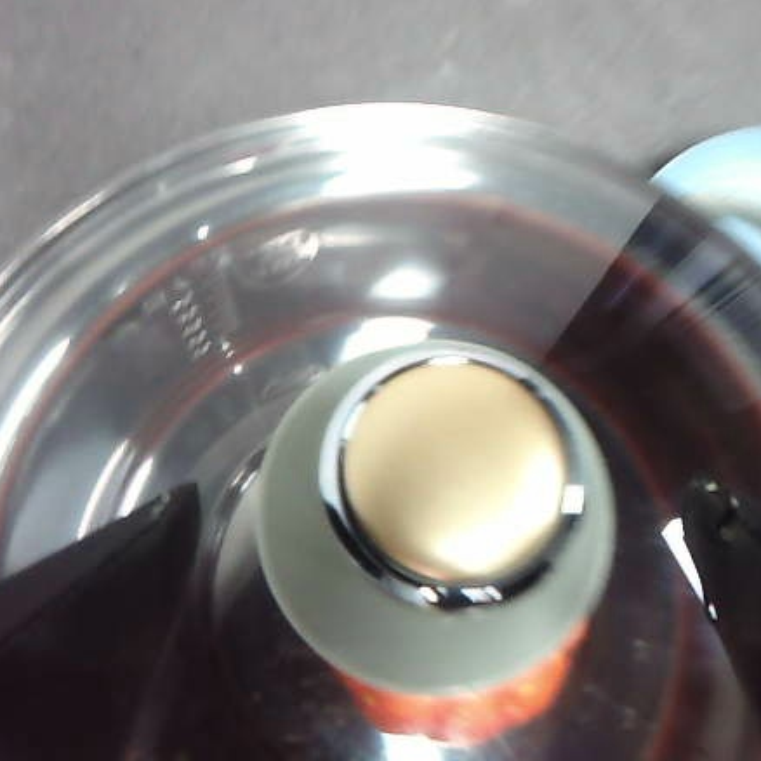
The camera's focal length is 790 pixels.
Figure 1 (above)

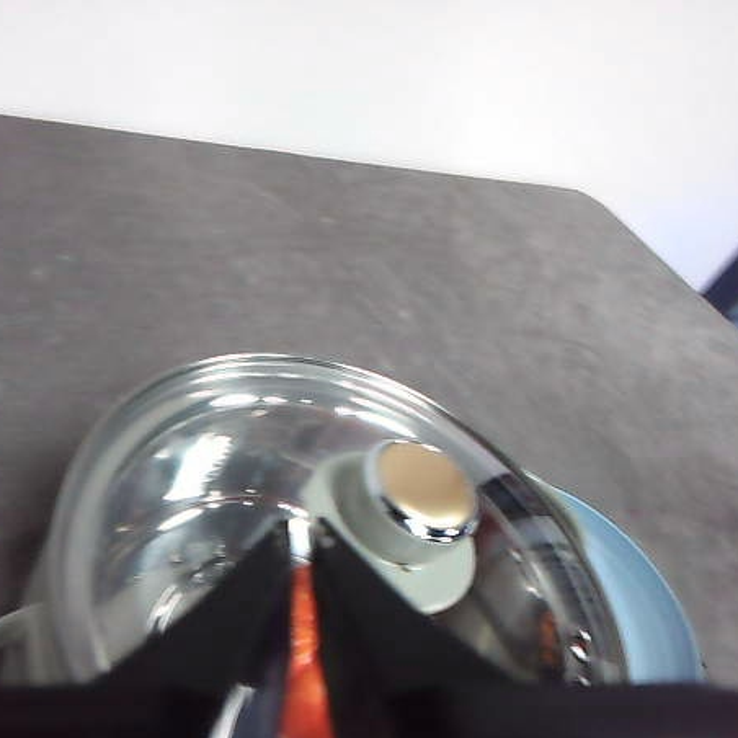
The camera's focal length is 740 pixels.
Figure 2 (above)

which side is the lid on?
left
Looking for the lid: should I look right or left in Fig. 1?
left
